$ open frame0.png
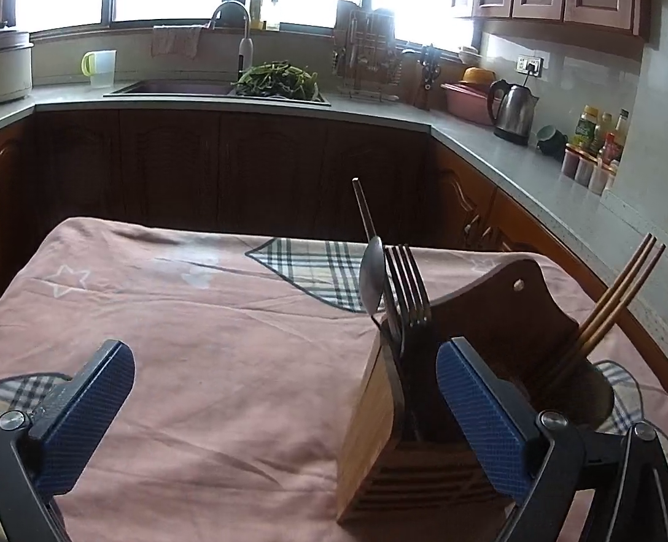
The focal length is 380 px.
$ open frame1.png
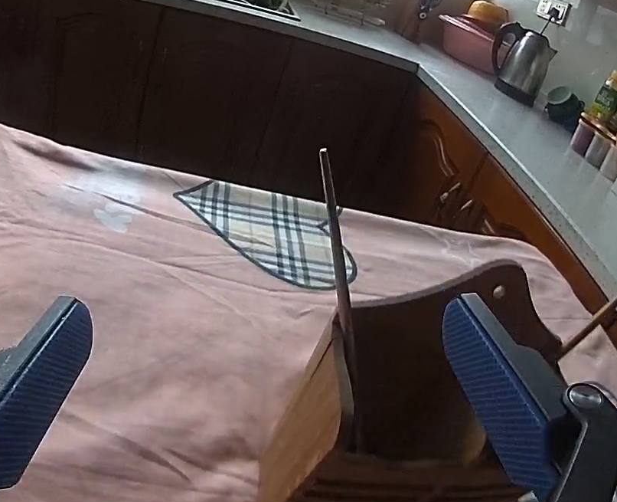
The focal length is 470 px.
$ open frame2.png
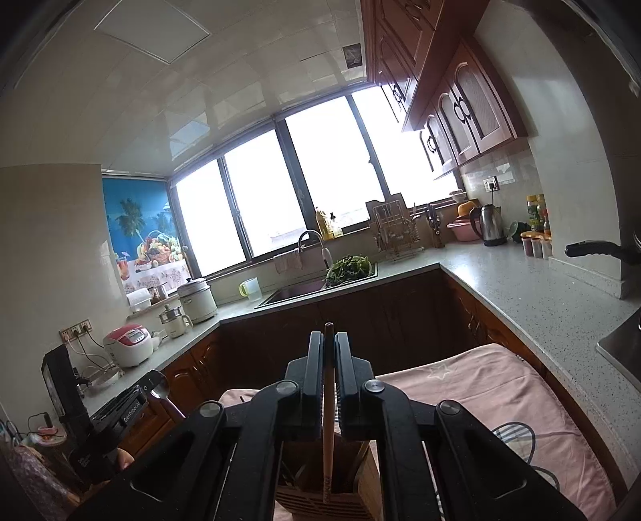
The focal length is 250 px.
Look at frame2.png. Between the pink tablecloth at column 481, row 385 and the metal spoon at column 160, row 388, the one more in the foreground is the metal spoon.
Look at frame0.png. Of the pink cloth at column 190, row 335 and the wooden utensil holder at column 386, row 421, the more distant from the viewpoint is the pink cloth.
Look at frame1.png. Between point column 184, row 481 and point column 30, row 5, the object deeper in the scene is point column 30, row 5.
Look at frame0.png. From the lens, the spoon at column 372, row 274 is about 0.185 m away.
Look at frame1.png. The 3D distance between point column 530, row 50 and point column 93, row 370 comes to 1.458 m.
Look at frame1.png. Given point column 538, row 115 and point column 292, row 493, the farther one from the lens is point column 538, row 115.
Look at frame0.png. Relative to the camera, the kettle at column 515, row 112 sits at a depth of 1.244 m.
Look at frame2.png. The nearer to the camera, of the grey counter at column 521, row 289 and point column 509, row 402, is point column 509, row 402.
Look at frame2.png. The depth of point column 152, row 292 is 1.641 m.
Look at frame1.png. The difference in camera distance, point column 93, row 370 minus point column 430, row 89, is -0.856 m.
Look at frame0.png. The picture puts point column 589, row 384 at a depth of 0.192 m.
